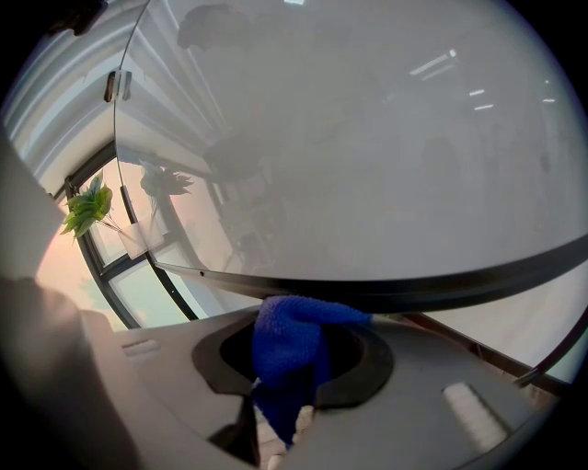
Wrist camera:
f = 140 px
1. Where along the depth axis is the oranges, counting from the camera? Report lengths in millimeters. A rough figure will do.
oranges not visible
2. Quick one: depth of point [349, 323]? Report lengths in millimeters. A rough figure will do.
70
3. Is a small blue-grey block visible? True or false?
false
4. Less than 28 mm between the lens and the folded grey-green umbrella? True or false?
folded grey-green umbrella not found
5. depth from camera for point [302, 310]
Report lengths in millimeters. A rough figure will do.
74
